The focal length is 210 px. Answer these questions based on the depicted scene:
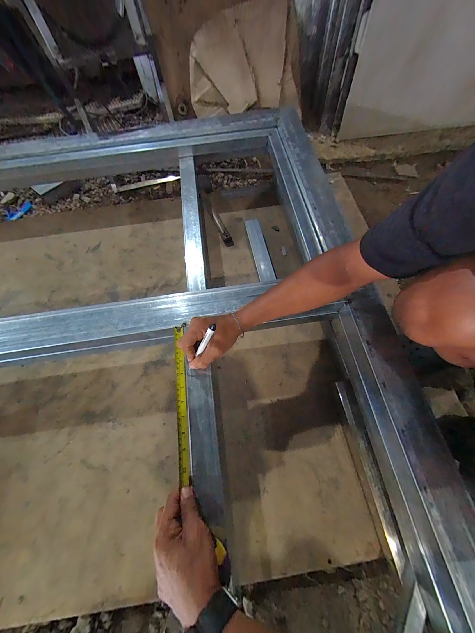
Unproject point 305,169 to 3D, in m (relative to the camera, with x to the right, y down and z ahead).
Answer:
(0.199, -0.426, 0.607)

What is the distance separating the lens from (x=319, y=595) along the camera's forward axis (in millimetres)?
442

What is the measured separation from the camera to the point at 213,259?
29.06 inches

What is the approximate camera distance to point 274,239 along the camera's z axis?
782 mm

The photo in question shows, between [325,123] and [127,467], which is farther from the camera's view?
[325,123]

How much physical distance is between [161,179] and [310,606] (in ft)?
4.608

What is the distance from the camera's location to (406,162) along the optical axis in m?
0.924

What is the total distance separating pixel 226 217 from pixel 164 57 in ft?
2.474

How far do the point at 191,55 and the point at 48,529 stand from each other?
162.0 centimetres

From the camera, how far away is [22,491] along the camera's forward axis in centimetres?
49.1

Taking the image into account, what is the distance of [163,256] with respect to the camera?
2.468 feet

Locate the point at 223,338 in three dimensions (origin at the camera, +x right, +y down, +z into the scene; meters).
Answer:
(-0.025, 0.039, 0.369)

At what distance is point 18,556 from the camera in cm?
44.3

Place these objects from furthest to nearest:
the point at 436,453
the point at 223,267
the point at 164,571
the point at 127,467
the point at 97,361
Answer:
the point at 223,267 → the point at 97,361 → the point at 127,467 → the point at 436,453 → the point at 164,571

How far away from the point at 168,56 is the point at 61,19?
39.1 cm

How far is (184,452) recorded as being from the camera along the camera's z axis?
1.155 feet

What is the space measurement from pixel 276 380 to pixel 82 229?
36.47 inches

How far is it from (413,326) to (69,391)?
0.777m

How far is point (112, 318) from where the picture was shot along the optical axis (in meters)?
0.462

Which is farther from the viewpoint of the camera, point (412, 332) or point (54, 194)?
point (54, 194)

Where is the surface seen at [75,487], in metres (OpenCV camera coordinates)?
(-0.382, 0.403, 0.492)

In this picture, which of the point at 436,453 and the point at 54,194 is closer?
the point at 436,453

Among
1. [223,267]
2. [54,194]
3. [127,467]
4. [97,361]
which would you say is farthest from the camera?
[54,194]
